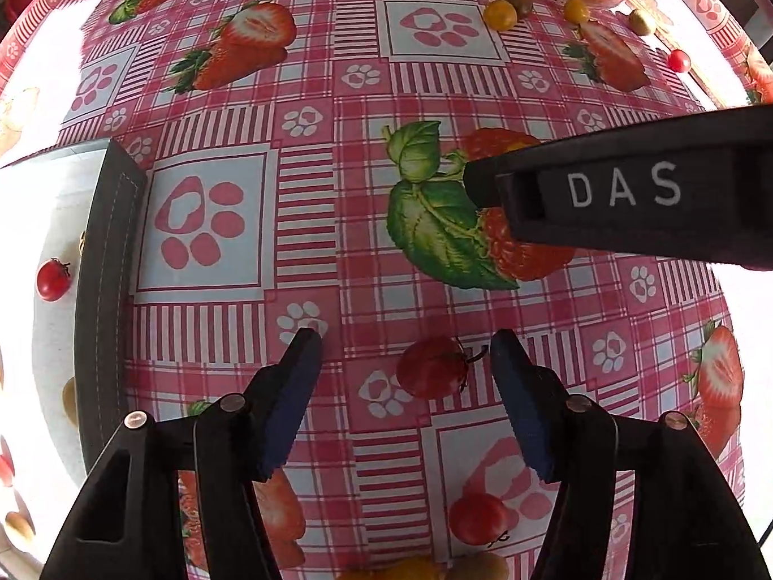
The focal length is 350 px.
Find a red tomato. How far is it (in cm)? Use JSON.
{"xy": [434, 374], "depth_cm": 10.7}
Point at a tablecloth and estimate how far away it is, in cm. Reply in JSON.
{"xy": [340, 96], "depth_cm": 15.8}
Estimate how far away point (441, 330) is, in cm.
12.8
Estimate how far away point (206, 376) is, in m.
0.113
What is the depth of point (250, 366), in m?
0.117
